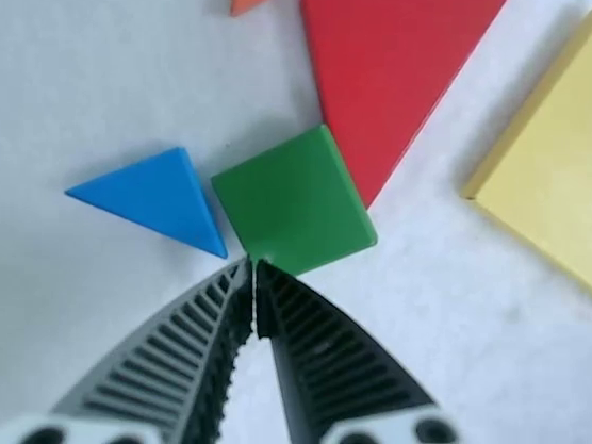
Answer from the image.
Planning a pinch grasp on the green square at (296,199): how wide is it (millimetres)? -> 33 millimeters
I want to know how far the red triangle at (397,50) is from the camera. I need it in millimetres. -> 128 millimeters
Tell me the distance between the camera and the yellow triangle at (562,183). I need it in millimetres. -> 133 millimeters
